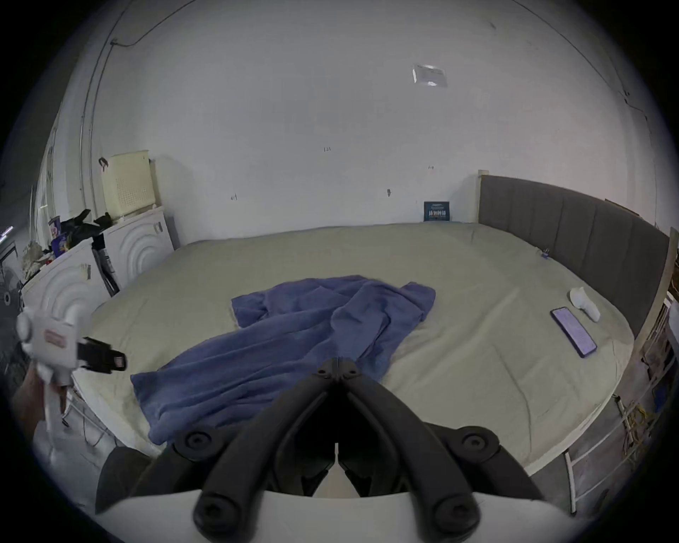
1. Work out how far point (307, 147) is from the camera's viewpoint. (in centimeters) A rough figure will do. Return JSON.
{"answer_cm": 101}
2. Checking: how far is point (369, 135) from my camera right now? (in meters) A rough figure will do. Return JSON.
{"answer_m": 0.96}
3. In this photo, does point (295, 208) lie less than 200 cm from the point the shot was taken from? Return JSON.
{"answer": true}
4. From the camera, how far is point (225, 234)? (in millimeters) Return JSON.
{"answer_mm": 1263}
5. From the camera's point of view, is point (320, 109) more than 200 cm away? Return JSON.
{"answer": false}
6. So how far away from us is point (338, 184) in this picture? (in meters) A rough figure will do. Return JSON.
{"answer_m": 1.10}
